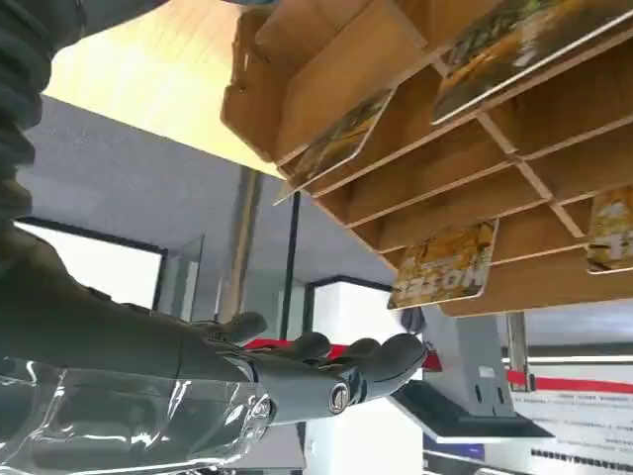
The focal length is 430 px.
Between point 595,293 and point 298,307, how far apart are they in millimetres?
3837

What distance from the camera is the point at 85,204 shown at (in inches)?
96.66

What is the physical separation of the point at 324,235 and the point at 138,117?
237.0 cm

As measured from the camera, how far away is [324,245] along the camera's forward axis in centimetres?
287.1

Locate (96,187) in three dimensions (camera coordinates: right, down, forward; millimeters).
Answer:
(-1155, -262, 2247)

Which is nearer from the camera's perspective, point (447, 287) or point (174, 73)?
point (447, 287)

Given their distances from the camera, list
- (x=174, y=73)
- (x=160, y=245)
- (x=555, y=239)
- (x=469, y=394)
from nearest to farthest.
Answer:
(x=555, y=239) → (x=174, y=73) → (x=469, y=394) → (x=160, y=245)

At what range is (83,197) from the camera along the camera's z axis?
2362 millimetres

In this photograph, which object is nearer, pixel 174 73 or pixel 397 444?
pixel 174 73

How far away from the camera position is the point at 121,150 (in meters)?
1.892

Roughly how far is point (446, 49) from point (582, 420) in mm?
7970

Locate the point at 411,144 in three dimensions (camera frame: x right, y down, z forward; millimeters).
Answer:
(39, -37, 173)

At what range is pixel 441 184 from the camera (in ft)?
0.618

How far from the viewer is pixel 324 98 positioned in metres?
0.194

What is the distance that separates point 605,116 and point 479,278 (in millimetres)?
75

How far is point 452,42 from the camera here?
134 millimetres

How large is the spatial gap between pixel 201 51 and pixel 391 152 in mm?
154

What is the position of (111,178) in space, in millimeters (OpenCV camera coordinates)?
(-1025, -294, 2140)

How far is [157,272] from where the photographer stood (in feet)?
10.084

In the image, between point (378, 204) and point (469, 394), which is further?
point (469, 394)

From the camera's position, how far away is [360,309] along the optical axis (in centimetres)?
357.1

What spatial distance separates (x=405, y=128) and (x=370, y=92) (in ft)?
0.078

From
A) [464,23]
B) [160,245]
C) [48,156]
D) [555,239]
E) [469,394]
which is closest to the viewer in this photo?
[464,23]
